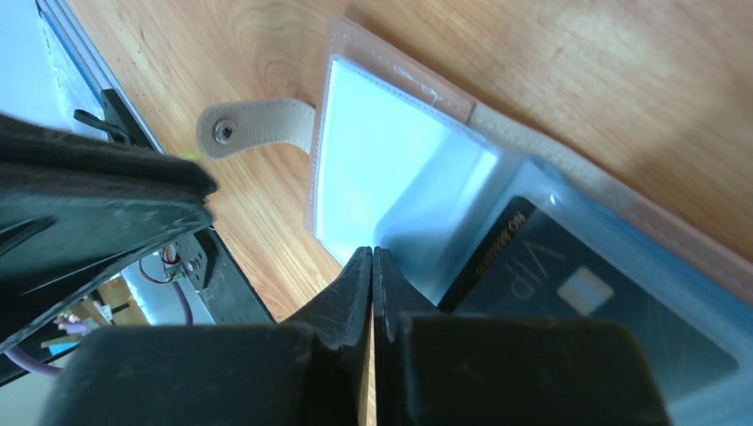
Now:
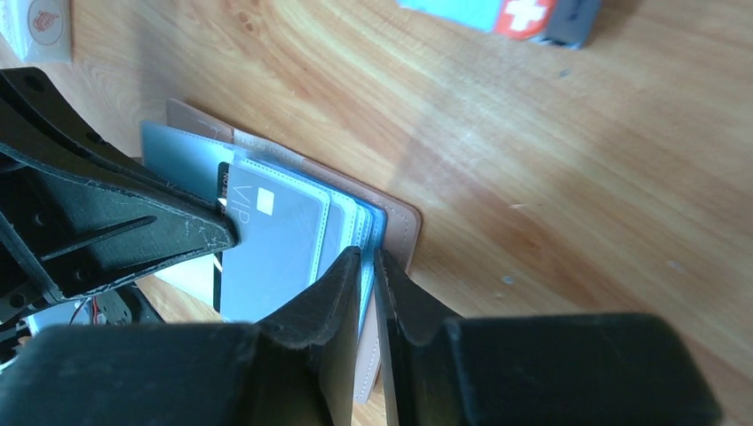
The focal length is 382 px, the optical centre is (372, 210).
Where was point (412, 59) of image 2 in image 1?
out of view
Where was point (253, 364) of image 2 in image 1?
on the gripper
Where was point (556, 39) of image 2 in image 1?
out of view
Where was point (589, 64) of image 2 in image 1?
out of view
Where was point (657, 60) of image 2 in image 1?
out of view
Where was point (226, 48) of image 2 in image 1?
out of view
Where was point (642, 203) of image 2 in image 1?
out of view
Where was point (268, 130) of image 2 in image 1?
[498, 70]
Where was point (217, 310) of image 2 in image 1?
hidden
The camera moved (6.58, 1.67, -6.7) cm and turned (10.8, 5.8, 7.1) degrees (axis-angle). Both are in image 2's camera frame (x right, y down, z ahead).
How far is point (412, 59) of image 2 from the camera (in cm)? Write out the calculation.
Same point in image 1: out of view, so can't triangulate
Depth by eye ≈ 12.1 cm
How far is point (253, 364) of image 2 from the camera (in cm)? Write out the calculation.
Same point in image 1: it moves with the camera, so can't triangulate
Depth by eye ≈ 3.6 cm
